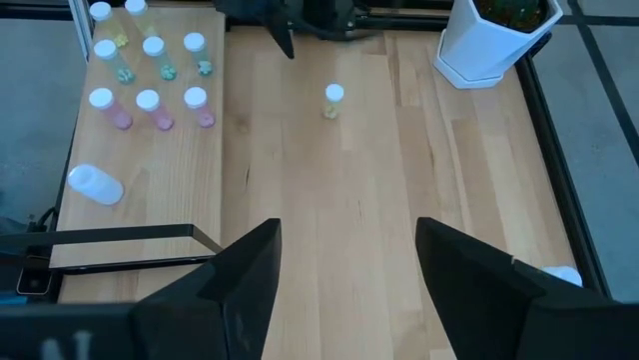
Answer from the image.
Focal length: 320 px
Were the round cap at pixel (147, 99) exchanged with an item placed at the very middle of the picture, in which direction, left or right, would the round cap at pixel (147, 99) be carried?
right
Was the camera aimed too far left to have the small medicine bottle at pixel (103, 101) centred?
no
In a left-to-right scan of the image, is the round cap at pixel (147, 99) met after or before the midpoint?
before
